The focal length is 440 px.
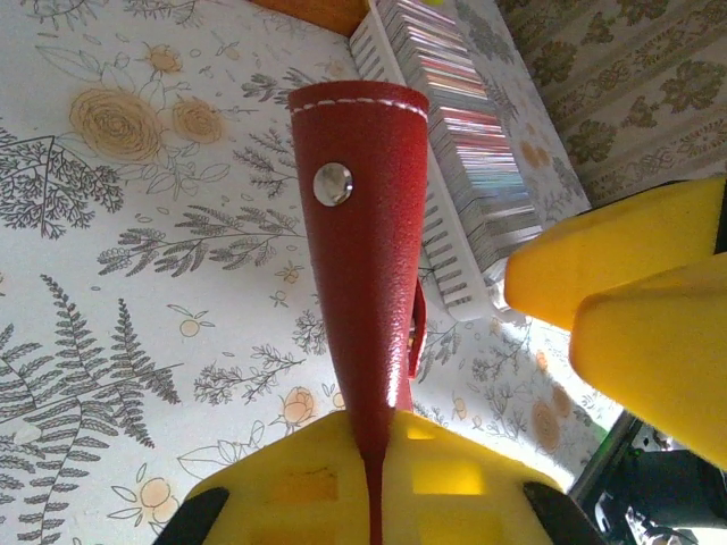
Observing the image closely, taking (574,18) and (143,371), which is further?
(574,18)

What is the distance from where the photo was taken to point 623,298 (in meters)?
0.072

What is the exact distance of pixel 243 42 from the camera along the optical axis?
11.18 inches

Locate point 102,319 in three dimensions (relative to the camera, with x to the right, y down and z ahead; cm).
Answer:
(-10.7, 1.9, 17.7)

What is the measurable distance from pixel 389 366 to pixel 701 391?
4.5cm

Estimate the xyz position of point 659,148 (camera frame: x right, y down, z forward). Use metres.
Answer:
(0.398, -0.171, 0.597)

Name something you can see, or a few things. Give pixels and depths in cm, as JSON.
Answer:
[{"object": "white tray", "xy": [454, 274], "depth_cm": 31.2}, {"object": "credit cards", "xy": [454, 92], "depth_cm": 33.1}]

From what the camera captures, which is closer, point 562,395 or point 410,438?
point 410,438

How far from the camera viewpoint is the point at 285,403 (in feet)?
0.711

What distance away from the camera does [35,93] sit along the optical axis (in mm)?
190

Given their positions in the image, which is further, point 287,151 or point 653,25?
point 653,25

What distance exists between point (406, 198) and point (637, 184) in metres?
0.675

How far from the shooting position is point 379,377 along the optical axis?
72 mm

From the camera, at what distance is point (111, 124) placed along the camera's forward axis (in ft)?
0.681

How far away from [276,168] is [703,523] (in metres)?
0.425

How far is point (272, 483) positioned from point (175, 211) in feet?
0.580

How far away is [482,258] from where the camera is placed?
295mm

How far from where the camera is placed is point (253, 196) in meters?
0.247
